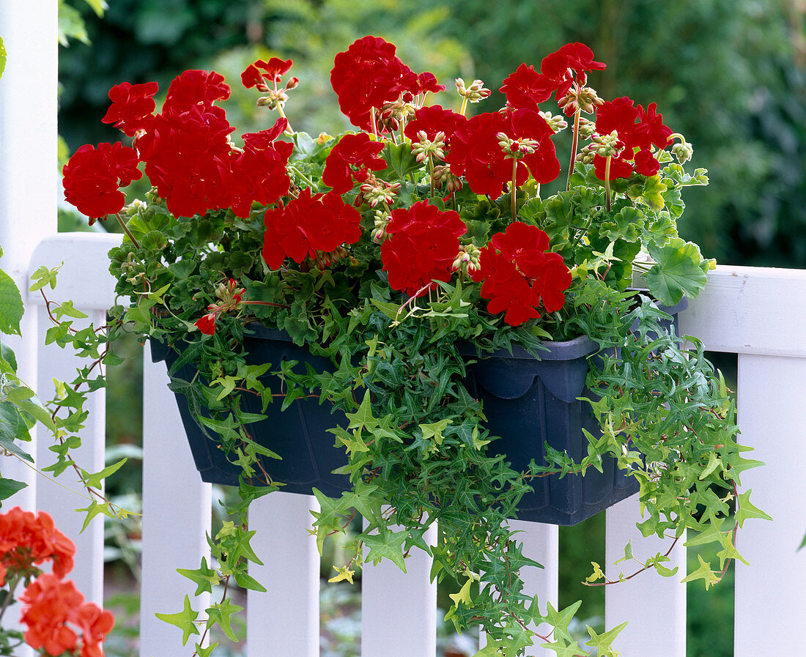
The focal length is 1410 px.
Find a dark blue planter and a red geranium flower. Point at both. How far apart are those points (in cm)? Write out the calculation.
Dark blue planter: pixel (490, 381), depth ≈ 140.3 cm
Red geranium flower: pixel (492, 157), depth ≈ 137.5 cm
Offset across the image ≈ 21.8 cm
Depth offset = 140.3 - 137.5 = 2.8 cm
Total distance = √(offset across the image² + depth offset²) = √(21.8² + 2.8²) = 22.0 cm
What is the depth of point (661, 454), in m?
1.388
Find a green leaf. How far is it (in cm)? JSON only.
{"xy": [675, 272], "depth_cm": 143.1}
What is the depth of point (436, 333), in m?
1.353
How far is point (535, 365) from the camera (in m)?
1.369
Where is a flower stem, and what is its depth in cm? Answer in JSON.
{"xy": [574, 146], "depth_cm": 142.3}
